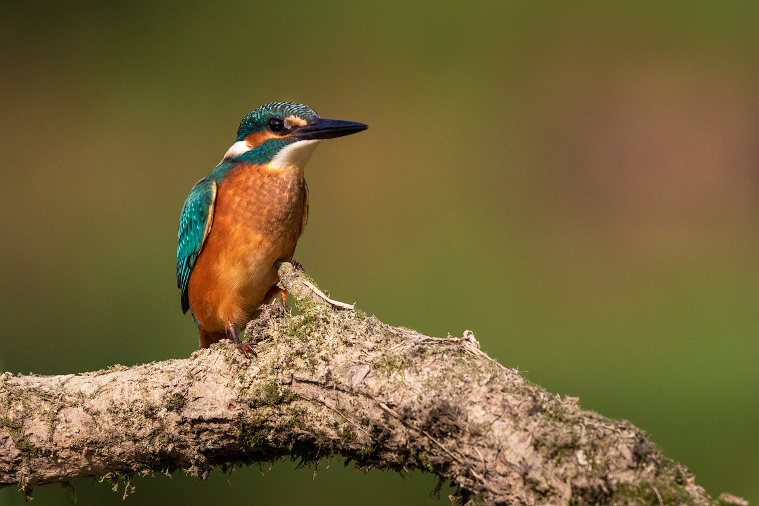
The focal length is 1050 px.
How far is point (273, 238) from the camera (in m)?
0.480
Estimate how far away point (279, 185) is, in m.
0.481
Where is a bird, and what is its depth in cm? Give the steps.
Location: (247, 217)
Endpoints: (200, 345), (297, 104)
Span in pixels = √((297 - 200)² + (345 - 104)²) = 260 px
Physical span ≈ 12.0 cm
Distance = focal length × physical span / span in pixels = 1050 × 12.0 / 260 = 48.5 cm
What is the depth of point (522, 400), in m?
0.371
